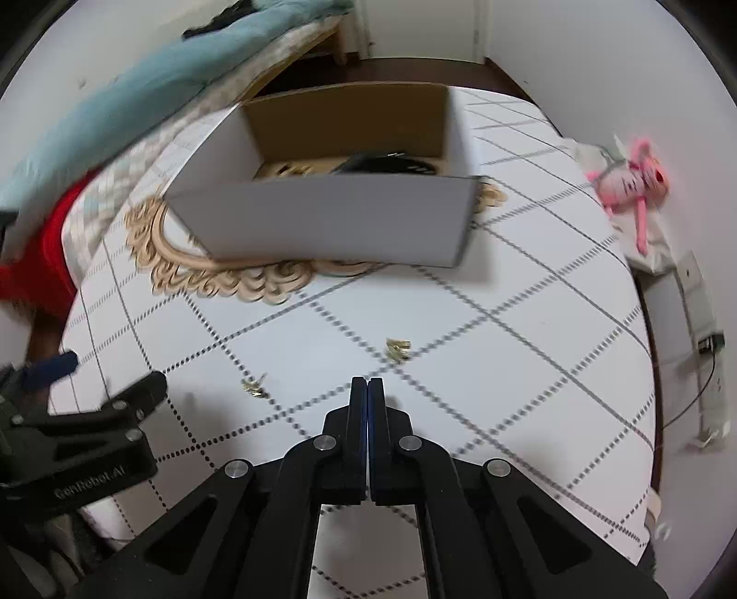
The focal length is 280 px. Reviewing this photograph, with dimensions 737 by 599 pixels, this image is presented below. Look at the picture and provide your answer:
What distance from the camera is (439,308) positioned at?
0.158 metres

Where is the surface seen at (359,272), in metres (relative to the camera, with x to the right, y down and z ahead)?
(-0.004, -0.025, 0.172)

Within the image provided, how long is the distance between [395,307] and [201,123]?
0.452m

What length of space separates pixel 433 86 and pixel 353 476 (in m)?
0.229

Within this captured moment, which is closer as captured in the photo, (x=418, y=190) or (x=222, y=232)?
(x=418, y=190)

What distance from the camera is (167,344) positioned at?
166 millimetres

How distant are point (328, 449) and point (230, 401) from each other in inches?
3.93

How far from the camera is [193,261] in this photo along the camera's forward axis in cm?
19.4

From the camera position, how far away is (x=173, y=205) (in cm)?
13.3

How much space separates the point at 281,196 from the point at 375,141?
126 mm

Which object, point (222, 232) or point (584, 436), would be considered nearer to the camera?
point (584, 436)

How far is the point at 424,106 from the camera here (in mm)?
169

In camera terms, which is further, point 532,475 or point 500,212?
point 500,212

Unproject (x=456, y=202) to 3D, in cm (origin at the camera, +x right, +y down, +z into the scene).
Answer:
(4.1, -5.0, 11.9)

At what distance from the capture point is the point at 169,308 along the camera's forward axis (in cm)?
17.8

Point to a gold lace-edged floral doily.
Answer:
(202,276)

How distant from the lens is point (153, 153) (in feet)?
1.075

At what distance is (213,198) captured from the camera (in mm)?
129
